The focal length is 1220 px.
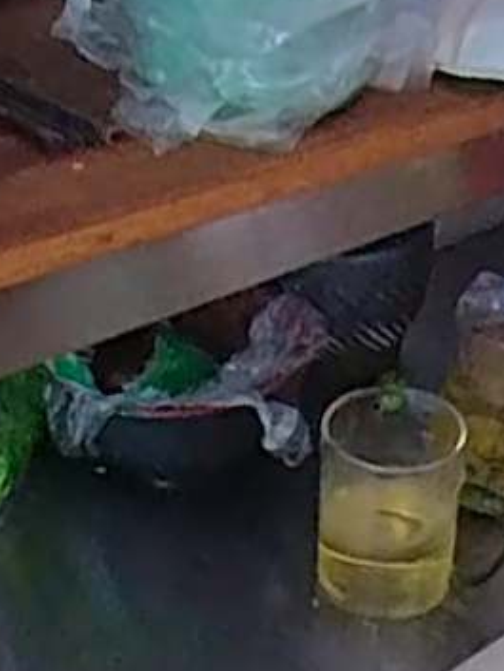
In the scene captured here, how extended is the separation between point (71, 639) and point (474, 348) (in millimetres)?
318

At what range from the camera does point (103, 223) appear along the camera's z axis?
1.438 ft

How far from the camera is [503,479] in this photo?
760 millimetres

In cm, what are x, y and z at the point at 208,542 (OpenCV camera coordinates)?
(-2.9, 13.7, 80.0)

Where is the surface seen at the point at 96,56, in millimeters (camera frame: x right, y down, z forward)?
(-66, -119, 533)

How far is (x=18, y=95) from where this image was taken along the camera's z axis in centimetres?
52.2

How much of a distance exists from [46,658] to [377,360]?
0.984ft

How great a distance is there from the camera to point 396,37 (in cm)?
49.3

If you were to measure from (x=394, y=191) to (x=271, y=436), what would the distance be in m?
0.26

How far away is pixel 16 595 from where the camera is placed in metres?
0.78

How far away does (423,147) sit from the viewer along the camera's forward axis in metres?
0.52

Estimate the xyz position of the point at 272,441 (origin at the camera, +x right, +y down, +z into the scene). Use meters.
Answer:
(0.013, 0.065, 0.741)

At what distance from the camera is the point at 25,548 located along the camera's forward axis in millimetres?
783

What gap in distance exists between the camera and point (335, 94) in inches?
19.19

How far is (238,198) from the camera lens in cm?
46.6
